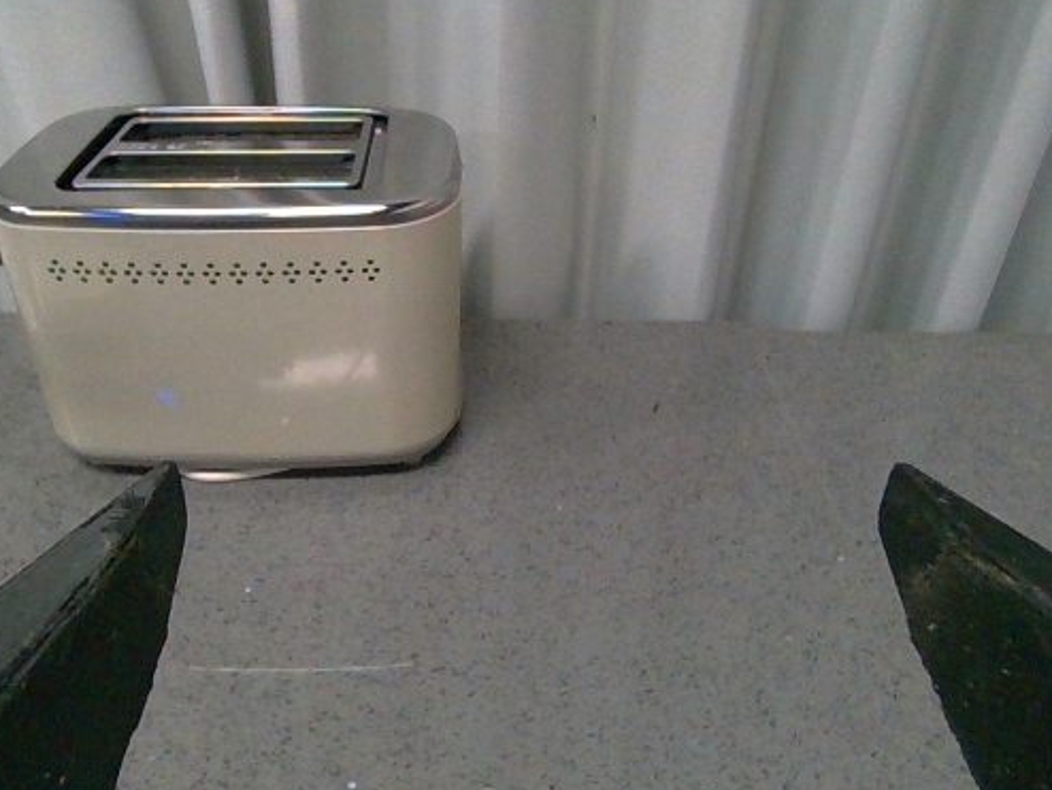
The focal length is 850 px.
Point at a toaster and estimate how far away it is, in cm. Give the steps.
Position in the image: (235, 275)
Endpoints: (13, 292), (458, 292)
Apparent size = 458 - 13 = 445 px
Real size ≈ 23.4 cm
Depth = focal length * real size / apparent size = 850 * 23.4 / 445 = 44.7 cm
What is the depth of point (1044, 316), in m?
0.66
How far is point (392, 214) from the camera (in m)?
0.41
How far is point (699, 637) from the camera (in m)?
0.41
